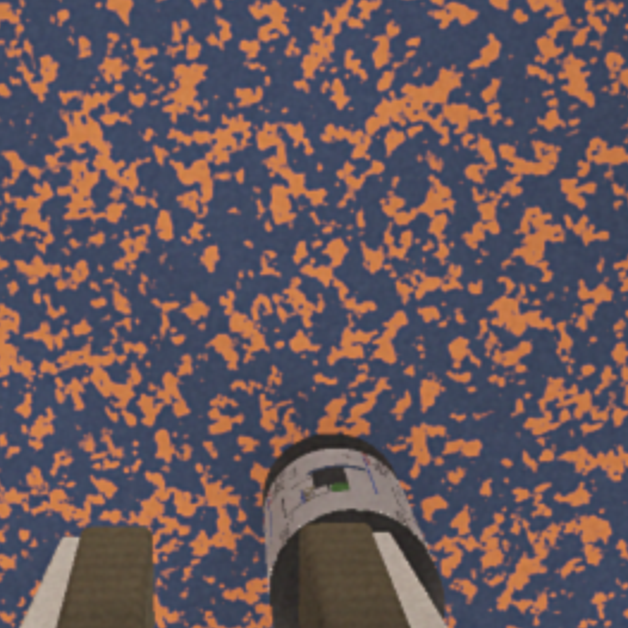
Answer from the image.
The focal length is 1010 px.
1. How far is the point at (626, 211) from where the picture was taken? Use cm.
About 32.7 cm
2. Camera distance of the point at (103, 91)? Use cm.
About 30.6 cm
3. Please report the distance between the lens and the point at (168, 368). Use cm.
About 32.6 cm
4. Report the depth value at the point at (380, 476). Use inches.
About 12.1 in
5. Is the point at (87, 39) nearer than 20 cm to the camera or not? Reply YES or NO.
NO
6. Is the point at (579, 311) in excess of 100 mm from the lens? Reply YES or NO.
YES
